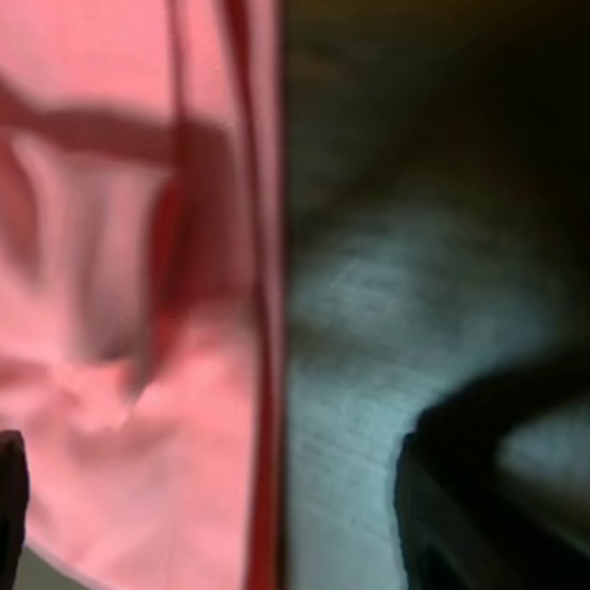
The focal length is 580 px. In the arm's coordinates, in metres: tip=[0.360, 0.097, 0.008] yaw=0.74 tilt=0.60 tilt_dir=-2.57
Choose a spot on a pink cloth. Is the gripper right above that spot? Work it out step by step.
Pink cloth: pixel (71, 82)
Going straight down, the gripper lands at: (261, 428)
Gap right in the image ≈ -0.039 m
Gap up in the image ≈ 0.061 m
Image right, in the arm's axes = (cos(yaw), sin(yaw)) = (cos(0.74), sin(0.74)) = (0.738, 0.674)
Image up, in the arm's axes = (-sin(yaw), cos(yaw)) = (-0.674, 0.738)
Move = gap right · image right + gap up · image up = -0.039 · (0.738, 0.674) + 0.061 · (-0.674, 0.738) = (-0.070, 0.019) m
New position = tip + move = (0.360, 0.097) + (-0.070, 0.019) = (0.290, 0.116) m
Length of the move = √((-0.070)² + 0.019²) = 0.073 m
Lined up (within 0.02 m)? 0.073 ≥ 0.02, so no
